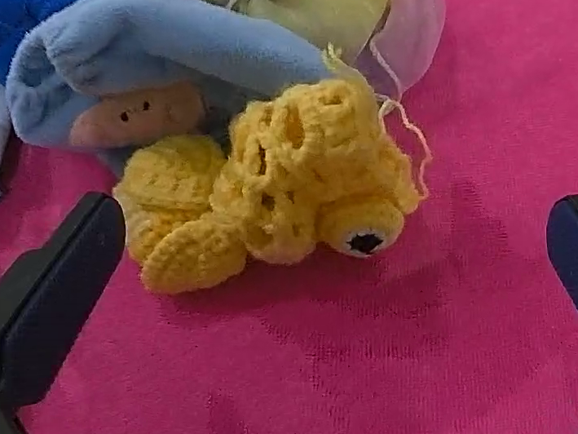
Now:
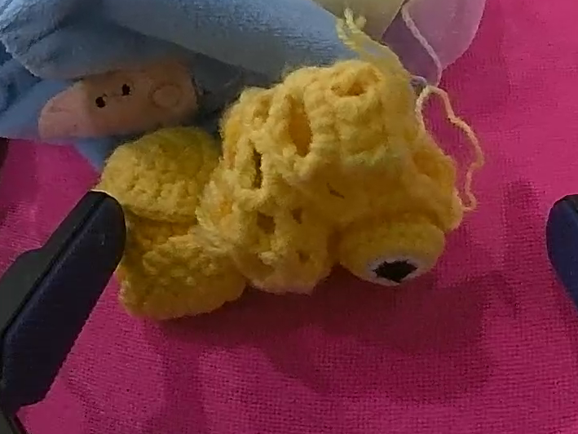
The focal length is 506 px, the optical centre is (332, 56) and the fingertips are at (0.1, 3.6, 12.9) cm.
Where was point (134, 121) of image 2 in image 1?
[152, 131]
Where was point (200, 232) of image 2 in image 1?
[212, 215]
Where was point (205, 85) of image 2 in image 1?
[212, 102]
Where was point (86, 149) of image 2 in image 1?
[106, 156]
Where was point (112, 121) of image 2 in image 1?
[134, 132]
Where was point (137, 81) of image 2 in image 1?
[156, 99]
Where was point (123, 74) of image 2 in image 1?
[146, 93]
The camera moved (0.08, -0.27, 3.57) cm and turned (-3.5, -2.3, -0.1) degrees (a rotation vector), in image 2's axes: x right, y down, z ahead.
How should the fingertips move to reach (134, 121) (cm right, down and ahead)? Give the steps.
Same point in image 1: (152, 131)
Lens distortion: significant, but it mostly cancels in the depth
Corrected for the turn = (152, 131) rotated by (3.5, 2.3, 0.1) degrees = (176, 99)
Parallax in x = 176 - 134 = 42 px
Pixels from centre = 176 - 332 = -156 px
Depth = (focal length * move right - pixels from centre * move ahead) / parallax = (506 * 0.08 - (-156) * 3.57) / 42 = (40.48 - (-556.92)) / 42 = 597.4 / 42 = 14.2 cm
Right of the camera ≈ -5.9 cm
Down from the camera ≈ 1.9 cm
Offset = (right, down, depth) - fingertips = (-5.9, 1.9, 14.2) - (0.1, 3.6, 12.9) = (-6.0, -1.7, 1.3) cm
Between the fingers? no
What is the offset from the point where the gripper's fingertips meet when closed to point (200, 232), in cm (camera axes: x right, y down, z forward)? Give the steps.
Same point in image 1: (212, 215)
Lens distortion: significant, but it mostly cancels in the depth
Corrected for the turn = (212, 215) rotated by (3.5, 2.3, 0.1) degrees = (235, 180)
Parallax in y = 180 - 232 = -52 px
Pixels from centre = 180 - 56 = 124 px
Depth = (focal length * move down - pixels from centre * move ahead) / parallax = (506 * (-0.27) - 124 * 3.57) / (-52) = (-136.62 - 442.68) / (-52) = -579.3 / (-52) = 11.1 cm
Right of the camera ≈ -3.1 cm
Down from the camera ≈ 4.2 cm
Offset = (right, down, depth) - fingertips = (-3.1, 4.2, 11.1) - (0.1, 3.6, 12.9) = (-3.2, 0.6, -1.8) cm
Between the fingers? maybe
